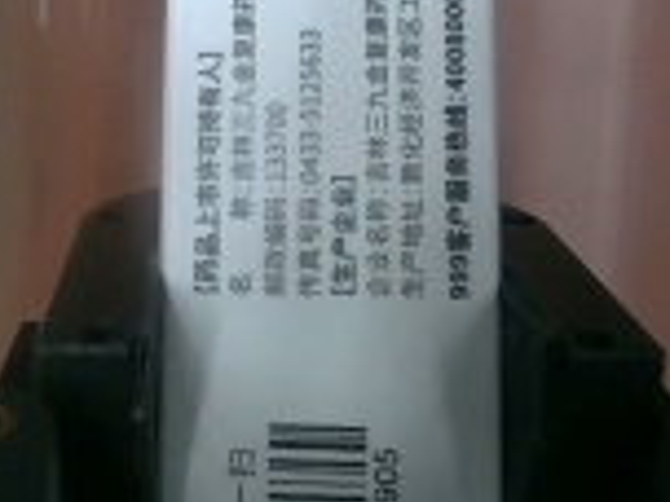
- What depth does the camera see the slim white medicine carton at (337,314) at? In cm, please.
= 8.4
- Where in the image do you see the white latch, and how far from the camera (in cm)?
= No white latch visible.
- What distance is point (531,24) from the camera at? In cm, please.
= 26.5
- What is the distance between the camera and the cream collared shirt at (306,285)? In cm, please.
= Cream collared shirt not visible.
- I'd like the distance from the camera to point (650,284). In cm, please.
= 27.2
